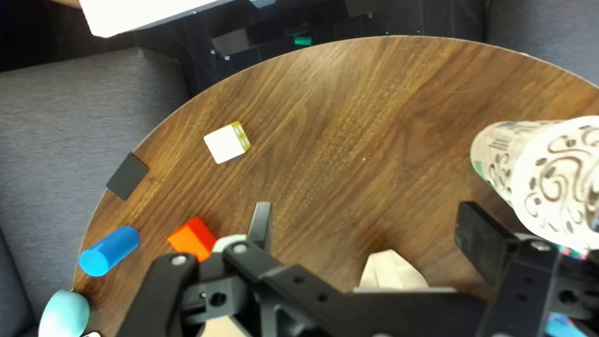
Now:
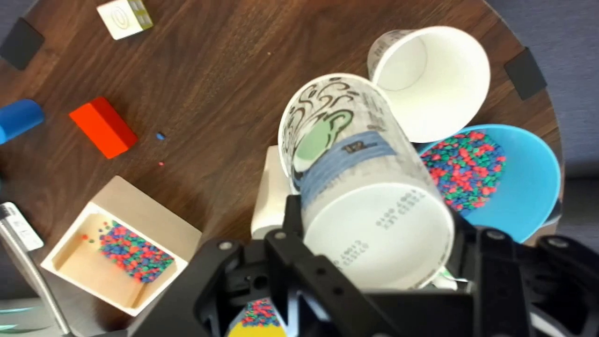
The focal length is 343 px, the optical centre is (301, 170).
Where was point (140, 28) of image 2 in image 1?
[243, 150]
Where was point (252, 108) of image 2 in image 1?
[348, 215]
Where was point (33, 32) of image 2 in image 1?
[140, 164]
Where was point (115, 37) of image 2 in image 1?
[217, 161]
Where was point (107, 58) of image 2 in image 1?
[205, 180]
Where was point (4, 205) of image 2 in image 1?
[89, 335]
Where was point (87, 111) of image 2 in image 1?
[183, 232]
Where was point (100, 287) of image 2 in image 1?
out of view
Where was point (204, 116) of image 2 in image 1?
[298, 228]
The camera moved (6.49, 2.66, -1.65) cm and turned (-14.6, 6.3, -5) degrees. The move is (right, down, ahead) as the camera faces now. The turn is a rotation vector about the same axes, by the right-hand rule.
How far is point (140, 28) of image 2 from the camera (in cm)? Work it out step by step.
Match in image 1: (243, 150)
Lens distortion: small
Without the rotation = (243, 150) rotated by (14.6, -6.3, 5) degrees = (205, 50)
Disparity in x = 205 - 140 = 65 px
Pixels from centre = 205 - 301 = -96 px
Depth = (focal length · move right - pixels from centre · move ahead) / disparity = (343 · 6.49 - (-96) · (-1.65)) / 65 = (2226.07 - 158.4) / 65 = 2067.67 / 65 = 31.8 cm
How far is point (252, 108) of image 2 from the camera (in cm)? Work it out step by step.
Match in image 1: (348, 215)
Lens distortion: small
Without the rotation = (348, 215) rotated by (14.6, -6.3, 5) degrees = (310, 129)
Disparity in x = 310 - 252 = 58 px
Pixels from centre = 310 - 301 = 9 px
Depth = (focal length · move right - pixels from centre · move ahead) / disparity = (343 · 6.49 - 9 · (-1.65)) / 58 = (2226.07 - (-14.85)) / 58 = 2240.92 / 58 = 38.6 cm
